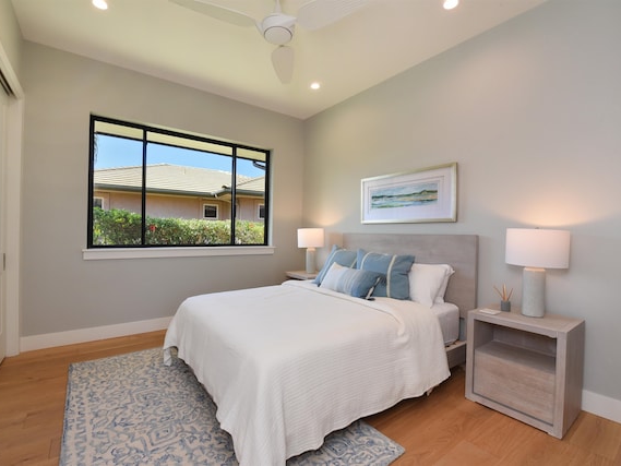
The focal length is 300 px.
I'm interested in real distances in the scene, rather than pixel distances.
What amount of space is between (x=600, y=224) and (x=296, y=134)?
3.59m

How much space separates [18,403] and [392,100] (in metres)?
4.11

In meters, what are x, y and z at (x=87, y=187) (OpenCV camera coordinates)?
(-2.32, -0.48, 3.01)

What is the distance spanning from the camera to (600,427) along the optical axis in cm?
193

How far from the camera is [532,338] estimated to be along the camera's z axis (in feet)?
7.64

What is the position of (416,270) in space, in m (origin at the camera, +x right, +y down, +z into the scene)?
(0.95, 0.33, 2.73)

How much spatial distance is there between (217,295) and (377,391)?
57.7 inches

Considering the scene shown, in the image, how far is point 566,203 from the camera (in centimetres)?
220

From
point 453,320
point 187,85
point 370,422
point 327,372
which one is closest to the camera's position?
point 327,372

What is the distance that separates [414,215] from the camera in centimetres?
311

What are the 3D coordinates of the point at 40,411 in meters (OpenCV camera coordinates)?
(-1.74, 1.16, 1.86)

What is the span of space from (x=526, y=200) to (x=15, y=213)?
14.1 feet

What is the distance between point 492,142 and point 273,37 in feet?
6.42

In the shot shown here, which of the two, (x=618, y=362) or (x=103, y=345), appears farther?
(x=103, y=345)

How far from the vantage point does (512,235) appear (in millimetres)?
2129

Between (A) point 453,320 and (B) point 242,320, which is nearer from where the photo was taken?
(B) point 242,320

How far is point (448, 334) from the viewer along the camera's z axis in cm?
252

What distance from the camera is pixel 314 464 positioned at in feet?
4.98

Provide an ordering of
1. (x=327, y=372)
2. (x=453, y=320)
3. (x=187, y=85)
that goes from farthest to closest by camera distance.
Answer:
(x=187, y=85)
(x=453, y=320)
(x=327, y=372)

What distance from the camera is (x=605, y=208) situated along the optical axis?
2050 millimetres

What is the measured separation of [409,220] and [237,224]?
2.30 meters

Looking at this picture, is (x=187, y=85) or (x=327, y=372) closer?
(x=327, y=372)

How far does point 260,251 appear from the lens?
4205mm
